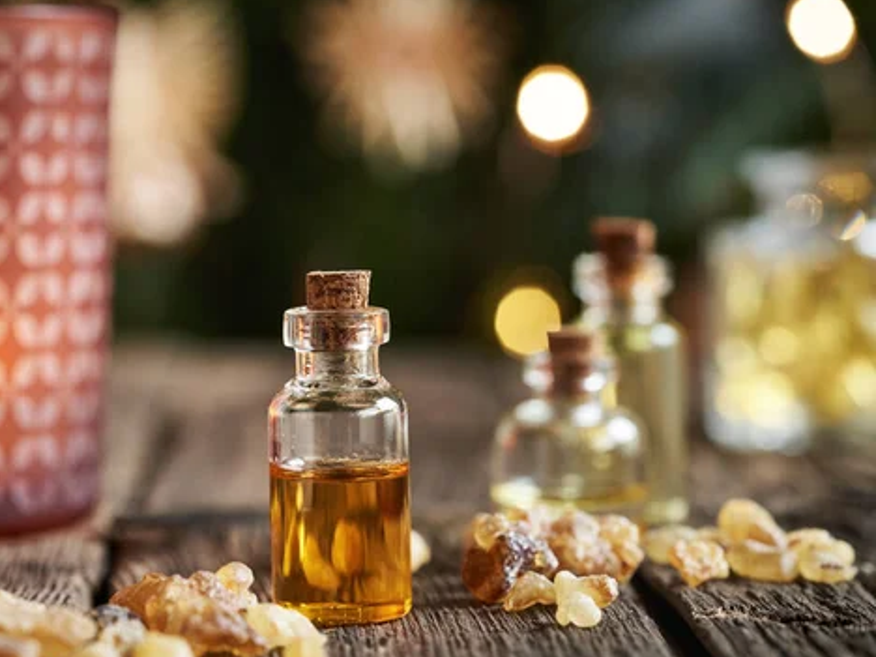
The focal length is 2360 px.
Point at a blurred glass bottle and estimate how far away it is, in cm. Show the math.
Location: (642, 352)
Opposite edges: (609, 218), (676, 521)
Size in the image = √((676 - 609)² + (521 - 218)²) = 310 px
True size ≈ 5.6 cm
Depth = focal length × true size / size in the image = 2360 × 5.6 / 310 = 42.6 cm
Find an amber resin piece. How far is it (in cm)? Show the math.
Location: (195, 613)
Opposite edges: (122, 588), (266, 642)
Size in the image = √((266 - 122)² + (642 - 588)²) = 154 px
True size ≈ 2.1 cm
Depth = focal length × true size / size in the image = 2360 × 2.1 / 154 = 32.2 cm
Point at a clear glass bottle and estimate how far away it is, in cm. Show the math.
Location: (339, 463)
Opposite edges: (332, 272), (343, 624)
Size in the image = √((343 - 332)² + (624 - 272)²) = 352 px
True size ≈ 5.2 cm
Depth = focal length × true size / size in the image = 2360 × 5.2 / 352 = 34.9 cm
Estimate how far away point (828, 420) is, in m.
0.493
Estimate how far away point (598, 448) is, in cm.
40.2
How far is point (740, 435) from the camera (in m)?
0.502
